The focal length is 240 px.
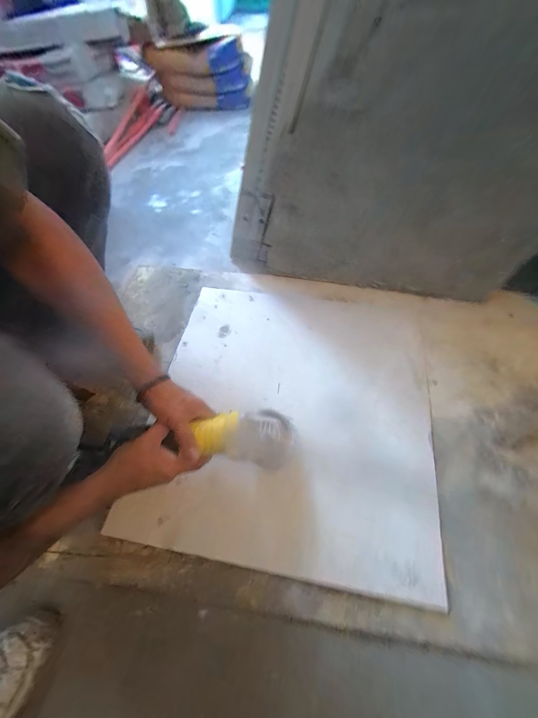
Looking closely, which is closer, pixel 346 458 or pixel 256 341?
pixel 346 458

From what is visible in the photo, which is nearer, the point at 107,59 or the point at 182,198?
the point at 182,198

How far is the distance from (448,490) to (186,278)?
825 millimetres

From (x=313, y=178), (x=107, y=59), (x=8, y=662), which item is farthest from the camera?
(x=107, y=59)

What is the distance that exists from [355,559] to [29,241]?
0.621 m

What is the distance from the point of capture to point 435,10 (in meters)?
0.274

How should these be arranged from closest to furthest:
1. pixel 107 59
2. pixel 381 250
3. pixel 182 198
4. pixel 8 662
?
pixel 8 662 → pixel 381 250 → pixel 182 198 → pixel 107 59

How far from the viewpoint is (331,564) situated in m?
0.391

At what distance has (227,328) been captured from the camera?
24.49 inches

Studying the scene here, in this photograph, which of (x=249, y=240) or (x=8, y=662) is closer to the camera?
(x=8, y=662)

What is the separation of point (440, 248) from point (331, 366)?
1.278 feet

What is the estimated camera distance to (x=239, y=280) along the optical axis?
722 mm

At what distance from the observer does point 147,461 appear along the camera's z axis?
33.0 cm

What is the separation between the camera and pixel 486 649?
1.107 feet

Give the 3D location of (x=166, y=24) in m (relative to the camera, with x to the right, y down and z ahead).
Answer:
(-0.540, -1.752, 1.251)

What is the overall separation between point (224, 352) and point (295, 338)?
0.604 feet

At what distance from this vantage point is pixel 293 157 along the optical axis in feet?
1.643

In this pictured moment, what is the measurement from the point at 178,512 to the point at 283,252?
690 mm

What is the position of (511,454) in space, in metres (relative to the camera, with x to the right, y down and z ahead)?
(0.488, 0.192, 0.480)

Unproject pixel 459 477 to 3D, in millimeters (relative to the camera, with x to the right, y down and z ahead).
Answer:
(371, 231, 466)

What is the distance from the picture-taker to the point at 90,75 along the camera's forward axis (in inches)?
42.54

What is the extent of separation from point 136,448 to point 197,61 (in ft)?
6.937

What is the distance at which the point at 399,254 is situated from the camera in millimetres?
619
